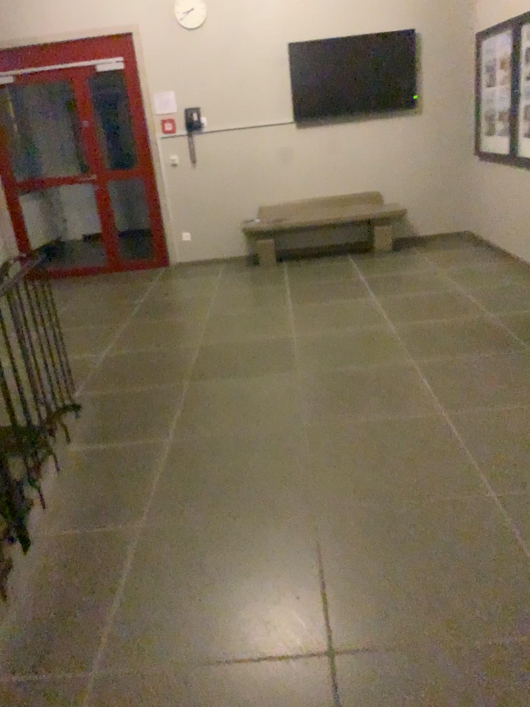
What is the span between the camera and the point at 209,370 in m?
3.77

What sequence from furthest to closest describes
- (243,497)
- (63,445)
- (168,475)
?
(63,445), (168,475), (243,497)

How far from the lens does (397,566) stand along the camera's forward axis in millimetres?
1978

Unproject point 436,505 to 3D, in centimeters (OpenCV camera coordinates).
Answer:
(65, 61, 225)

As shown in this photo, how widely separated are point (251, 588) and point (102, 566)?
568 millimetres

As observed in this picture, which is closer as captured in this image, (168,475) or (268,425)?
(168,475)

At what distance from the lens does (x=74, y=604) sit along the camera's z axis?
6.46 ft

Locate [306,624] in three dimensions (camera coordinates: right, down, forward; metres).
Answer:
(0.13, 0.84, 1.79)

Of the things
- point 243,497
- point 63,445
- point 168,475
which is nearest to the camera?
point 243,497

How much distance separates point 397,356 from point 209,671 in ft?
7.74

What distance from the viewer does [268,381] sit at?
351 centimetres

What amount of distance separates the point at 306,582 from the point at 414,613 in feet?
1.16

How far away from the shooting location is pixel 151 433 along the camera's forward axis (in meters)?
3.05

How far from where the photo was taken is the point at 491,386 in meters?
3.12

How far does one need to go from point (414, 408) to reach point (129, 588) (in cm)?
164

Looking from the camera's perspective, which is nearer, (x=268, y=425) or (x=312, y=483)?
(x=312, y=483)

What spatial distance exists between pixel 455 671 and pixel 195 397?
6.89ft

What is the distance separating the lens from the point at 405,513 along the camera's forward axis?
7.30 feet

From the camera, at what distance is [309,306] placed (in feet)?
15.6

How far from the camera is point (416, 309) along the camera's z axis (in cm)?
443

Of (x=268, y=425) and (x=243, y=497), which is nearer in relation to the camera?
(x=243, y=497)

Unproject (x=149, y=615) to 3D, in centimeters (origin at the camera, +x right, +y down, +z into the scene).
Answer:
(-37, 86, 189)

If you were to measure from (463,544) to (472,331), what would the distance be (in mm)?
2115
